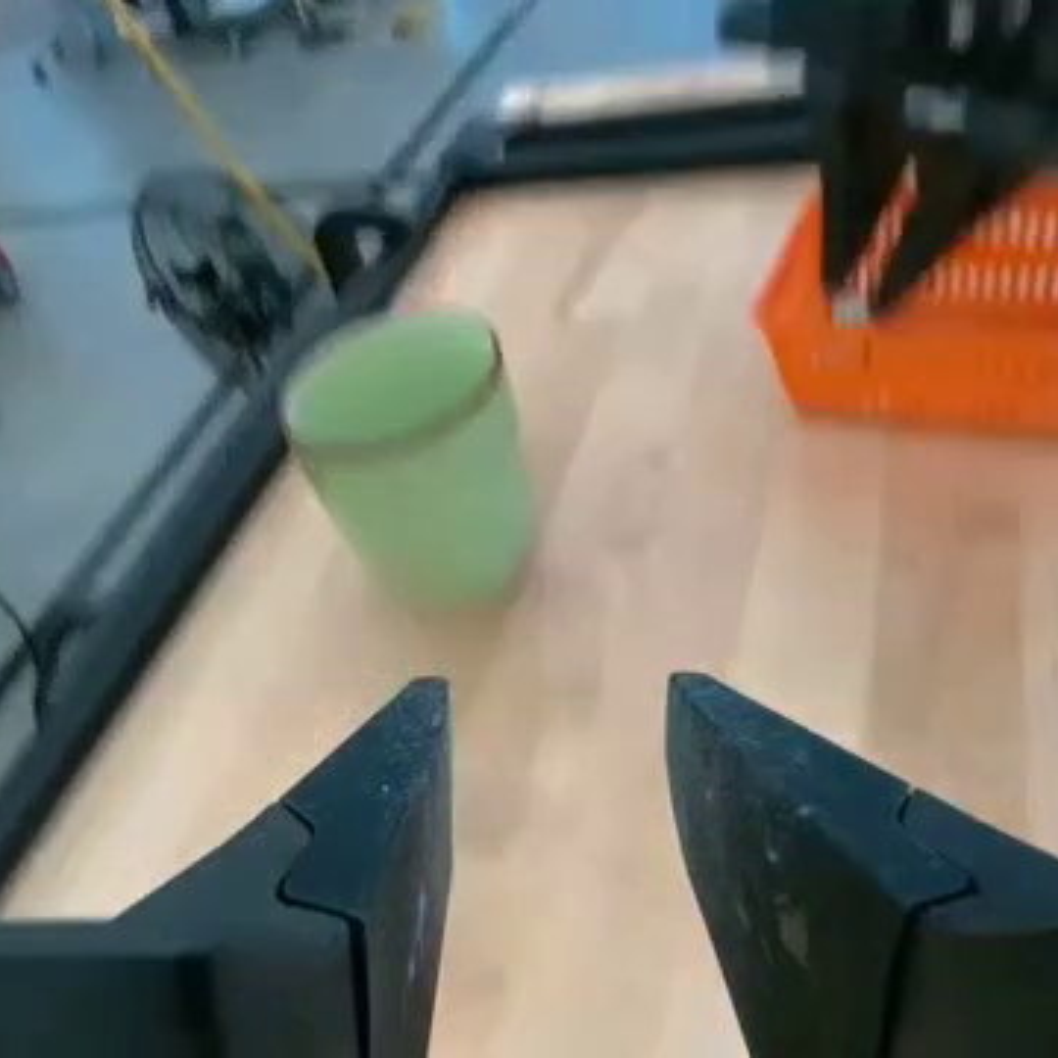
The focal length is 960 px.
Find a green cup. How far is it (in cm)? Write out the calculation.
Position in the image: (401, 398)
Edges: (379, 318), (440, 602)
Size in the image = √((440 − 379)² + (602 − 318)²) = 290 px
True size ≈ 11.7 cm
Distance from the camera = focal length × true size / size in the image = 960 × 11.7 / 290 = 38.7 cm
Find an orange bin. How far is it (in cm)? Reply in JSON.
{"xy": [1021, 342], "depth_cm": 34.8}
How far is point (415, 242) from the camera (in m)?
0.628
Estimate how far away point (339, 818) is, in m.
0.071
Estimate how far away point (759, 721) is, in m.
0.091
